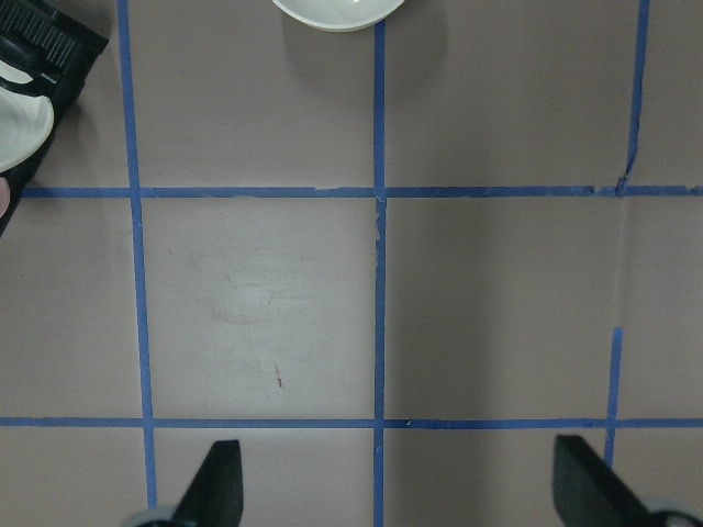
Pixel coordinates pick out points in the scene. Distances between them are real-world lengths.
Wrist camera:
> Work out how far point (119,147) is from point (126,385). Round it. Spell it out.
twenty-four centimetres
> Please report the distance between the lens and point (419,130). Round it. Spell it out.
forty-nine centimetres
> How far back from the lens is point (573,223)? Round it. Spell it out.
fifty centimetres
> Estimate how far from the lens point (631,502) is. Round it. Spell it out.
eleven centimetres
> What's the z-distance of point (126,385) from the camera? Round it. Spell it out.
fifty-three centimetres
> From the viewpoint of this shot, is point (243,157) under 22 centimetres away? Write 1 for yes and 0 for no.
0
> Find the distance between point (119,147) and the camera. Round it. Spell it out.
forty-nine centimetres
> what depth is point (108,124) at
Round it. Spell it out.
forty-nine centimetres
